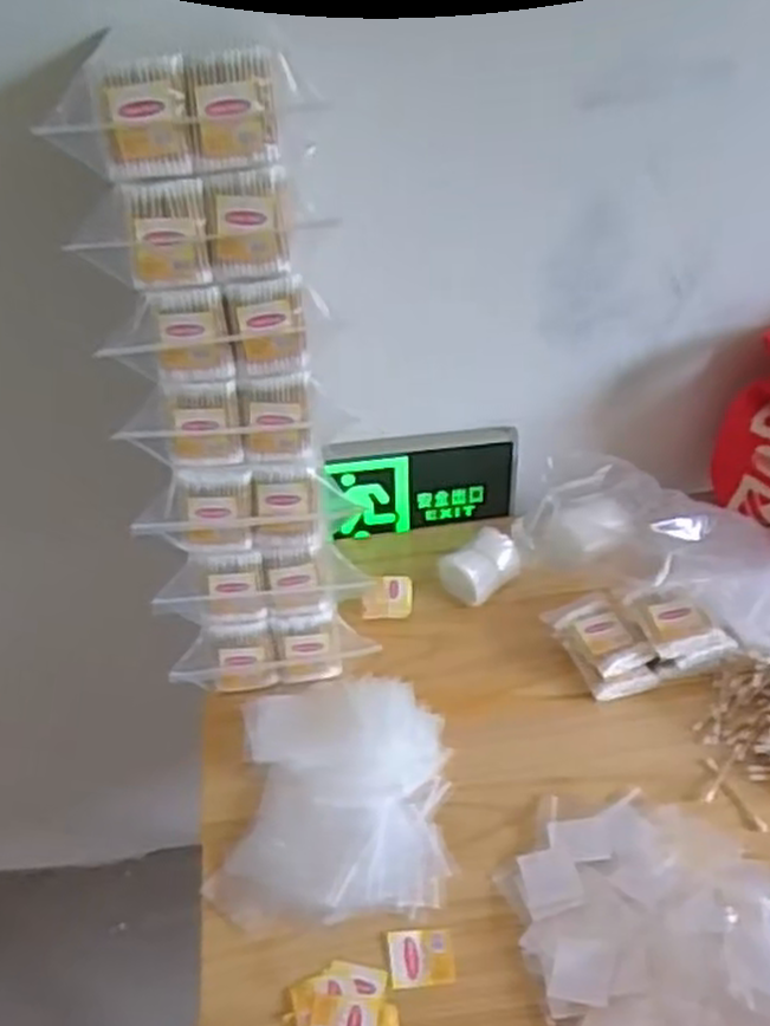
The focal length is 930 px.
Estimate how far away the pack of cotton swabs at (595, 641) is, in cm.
83.1
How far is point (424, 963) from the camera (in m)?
0.629
